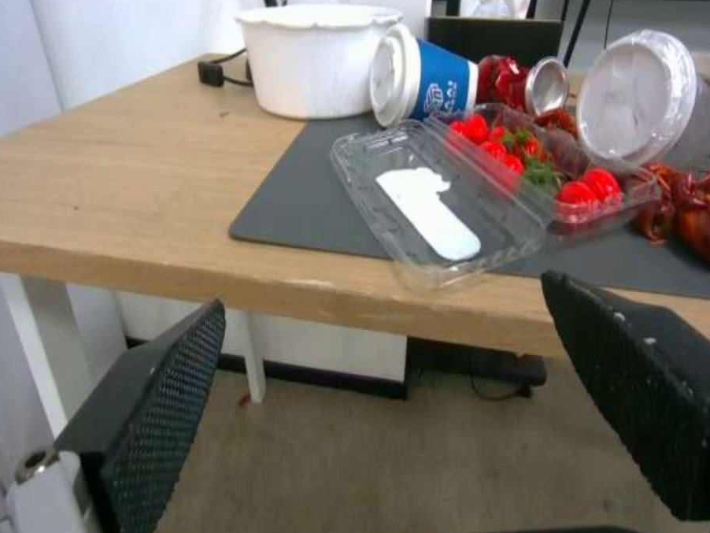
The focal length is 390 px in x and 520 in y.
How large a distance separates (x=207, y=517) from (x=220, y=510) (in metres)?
0.03

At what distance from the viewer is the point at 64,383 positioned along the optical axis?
46.9cm

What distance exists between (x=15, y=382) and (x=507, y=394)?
126.0 centimetres

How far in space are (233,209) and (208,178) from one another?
6.2 cm

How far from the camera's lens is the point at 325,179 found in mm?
344

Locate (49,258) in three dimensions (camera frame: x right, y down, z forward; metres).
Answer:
(-0.209, -0.004, 0.259)

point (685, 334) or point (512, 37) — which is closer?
point (685, 334)

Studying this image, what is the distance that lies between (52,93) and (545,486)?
137.7 cm

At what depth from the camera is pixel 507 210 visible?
0.27 metres

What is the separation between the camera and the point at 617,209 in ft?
0.83

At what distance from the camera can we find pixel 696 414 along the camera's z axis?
0.221 feet

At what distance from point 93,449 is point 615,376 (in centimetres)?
11.2

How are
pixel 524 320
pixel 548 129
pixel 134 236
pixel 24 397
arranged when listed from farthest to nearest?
pixel 24 397 > pixel 548 129 > pixel 134 236 > pixel 524 320

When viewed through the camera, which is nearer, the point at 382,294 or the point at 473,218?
the point at 382,294

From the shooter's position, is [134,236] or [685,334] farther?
[134,236]

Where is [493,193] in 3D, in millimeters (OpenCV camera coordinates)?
(105, -41, 289)

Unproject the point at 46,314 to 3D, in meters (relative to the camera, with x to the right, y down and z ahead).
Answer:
(-0.349, 0.041, 0.426)

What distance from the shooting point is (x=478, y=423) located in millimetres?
1077

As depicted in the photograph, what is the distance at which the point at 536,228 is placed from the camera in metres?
0.25

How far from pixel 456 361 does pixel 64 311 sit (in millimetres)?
975

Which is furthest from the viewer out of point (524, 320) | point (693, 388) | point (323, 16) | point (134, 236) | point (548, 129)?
point (323, 16)

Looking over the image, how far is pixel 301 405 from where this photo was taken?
110.2 centimetres

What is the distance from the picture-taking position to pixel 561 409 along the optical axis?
112.3 cm
